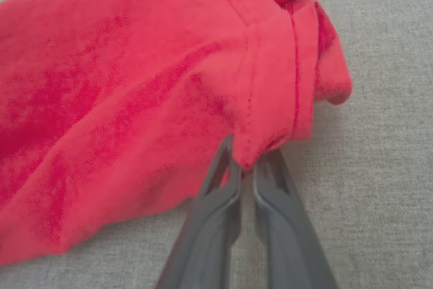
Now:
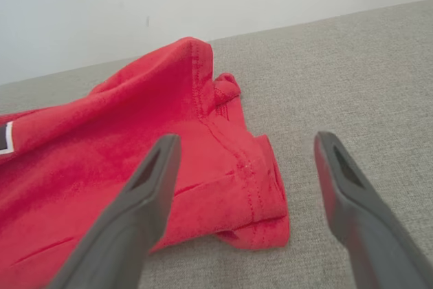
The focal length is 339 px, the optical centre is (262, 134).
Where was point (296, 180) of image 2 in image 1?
[387, 121]
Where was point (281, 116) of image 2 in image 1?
[368, 33]
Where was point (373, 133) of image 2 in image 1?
out of view
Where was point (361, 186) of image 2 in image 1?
on the gripper
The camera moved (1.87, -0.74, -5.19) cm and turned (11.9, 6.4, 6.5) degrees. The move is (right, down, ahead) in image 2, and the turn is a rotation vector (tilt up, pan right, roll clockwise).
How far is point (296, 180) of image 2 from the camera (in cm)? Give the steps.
Match in image 1: (387, 121)
Lens distortion: small
Without the rotation = (387, 121) rotated by (-11.9, -6.4, -6.5) degrees = (348, 179)
Shift in x = 348 - 296 = 52 px
Pixels from centre = 348 - 262 = 86 px
Depth = (focal length * move right - pixels from centre * move ahead) / shift = (339 * 1.87 - 86 * (-5.19)) / 52 = (633.93 - (-446.34)) / 52 = 1080.27 / 52 = 20.8 cm
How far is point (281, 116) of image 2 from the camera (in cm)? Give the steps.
Match in image 1: (368, 33)
Lens distortion: small
Without the rotation = (368, 33) rotated by (-11.9, -6.4, -6.5) degrees = (317, 99)
Shift in x = 317 - 281 = 36 px
Pixels from centre = 317 - 262 = 55 px
Depth = (focal length * move right - pixels from centre * move ahead) / shift = (339 * 1.87 - 55 * (-5.19)) / 36 = (633.93 - (-285.45)) / 36 = 919.38 / 36 = 25.5 cm
